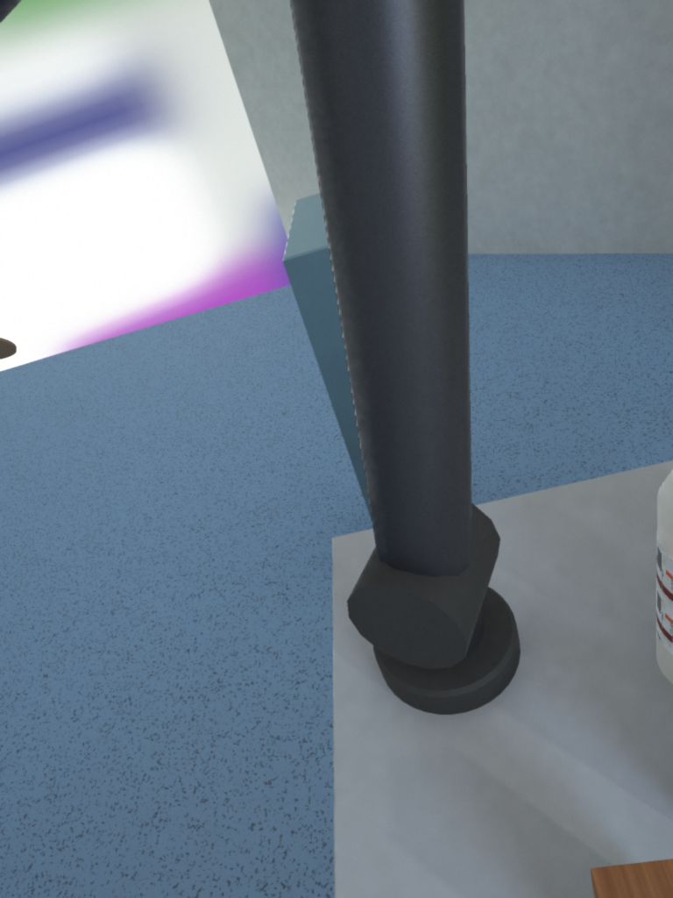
Checking: how far is the spot at pixel x=275, y=701 from my camera right now? Roughly is fine. Answer in a sentence. Seen from the camera, the spot at pixel x=275, y=701 lies at a depth of 168 cm.
Give me the direct distance from the spot at pixel x=660, y=887 to the spot at pixel x=300, y=111. Roughly is fine. Answer in a sentence. The Euclidean distance from the spot at pixel x=660, y=887 to the spot at pixel x=300, y=111 measures 495 cm.
In this image, which is closer: the spot at pixel x=108, y=753 or the spot at pixel x=259, y=502? Answer in a sentence. Between the spot at pixel x=108, y=753 and the spot at pixel x=259, y=502, the lens is nearest to the spot at pixel x=108, y=753.
the spot at pixel x=407, y=685 vs the spot at pixel x=300, y=111, which is further away
Answer in a sentence. Of the spot at pixel x=407, y=685 and the spot at pixel x=300, y=111, the camera is farther from the spot at pixel x=300, y=111.
